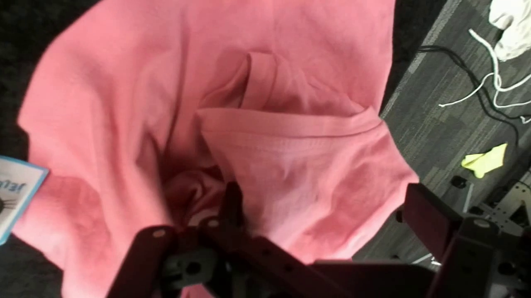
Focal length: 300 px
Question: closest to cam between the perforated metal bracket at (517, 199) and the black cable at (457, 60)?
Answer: The black cable is closer to the camera.

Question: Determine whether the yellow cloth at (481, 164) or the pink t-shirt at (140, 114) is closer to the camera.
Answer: The pink t-shirt is closer to the camera.

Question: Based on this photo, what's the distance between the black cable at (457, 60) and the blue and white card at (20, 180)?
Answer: Straight line: 1.569 m.

